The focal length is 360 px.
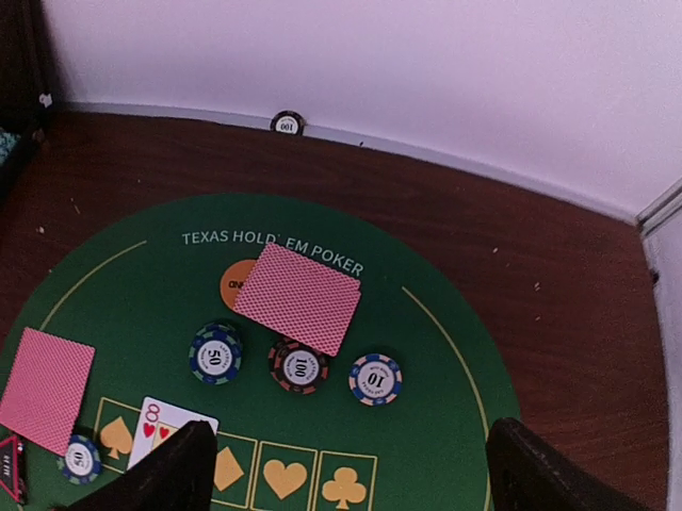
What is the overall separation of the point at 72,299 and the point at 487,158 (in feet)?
1.539

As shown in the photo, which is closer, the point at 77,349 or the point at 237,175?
the point at 77,349

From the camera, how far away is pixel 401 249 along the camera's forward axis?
0.339 meters

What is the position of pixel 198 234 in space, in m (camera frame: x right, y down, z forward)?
(-0.134, -0.017, 0.310)

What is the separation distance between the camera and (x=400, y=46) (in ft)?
1.013

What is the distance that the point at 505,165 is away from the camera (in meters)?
0.412

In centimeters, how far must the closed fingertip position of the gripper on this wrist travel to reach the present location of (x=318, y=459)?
18.0

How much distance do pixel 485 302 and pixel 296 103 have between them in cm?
29.6

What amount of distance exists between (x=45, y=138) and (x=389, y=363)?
0.481 m

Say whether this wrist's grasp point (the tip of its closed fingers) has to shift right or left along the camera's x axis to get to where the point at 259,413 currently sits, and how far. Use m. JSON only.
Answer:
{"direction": "left", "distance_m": 0.067}

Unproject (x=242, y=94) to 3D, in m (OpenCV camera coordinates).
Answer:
(-0.121, -0.185, 0.383)

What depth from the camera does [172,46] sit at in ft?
1.072

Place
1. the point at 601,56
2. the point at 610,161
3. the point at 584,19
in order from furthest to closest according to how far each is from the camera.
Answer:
the point at 610,161 > the point at 601,56 > the point at 584,19

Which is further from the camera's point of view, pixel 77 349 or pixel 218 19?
pixel 218 19

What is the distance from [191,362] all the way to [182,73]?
32.3cm

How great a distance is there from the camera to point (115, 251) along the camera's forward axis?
0.286 metres

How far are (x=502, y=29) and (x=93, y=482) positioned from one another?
1.706 feet

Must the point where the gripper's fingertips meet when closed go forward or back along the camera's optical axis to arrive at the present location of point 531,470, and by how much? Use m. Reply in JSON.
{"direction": "back", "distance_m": 0.027}

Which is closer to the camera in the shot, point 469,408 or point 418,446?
point 418,446

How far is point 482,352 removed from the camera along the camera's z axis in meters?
0.304

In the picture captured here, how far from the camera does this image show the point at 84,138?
13.48 inches

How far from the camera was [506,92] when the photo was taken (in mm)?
328

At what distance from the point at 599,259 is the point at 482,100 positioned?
25.6 centimetres

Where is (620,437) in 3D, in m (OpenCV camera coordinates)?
(0.302, 0.202, 0.282)

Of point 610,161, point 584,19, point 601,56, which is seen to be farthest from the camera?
point 610,161

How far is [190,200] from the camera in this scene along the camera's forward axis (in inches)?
12.80

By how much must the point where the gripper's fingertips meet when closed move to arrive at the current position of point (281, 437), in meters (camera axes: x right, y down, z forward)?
(-0.050, 0.083, 0.152)
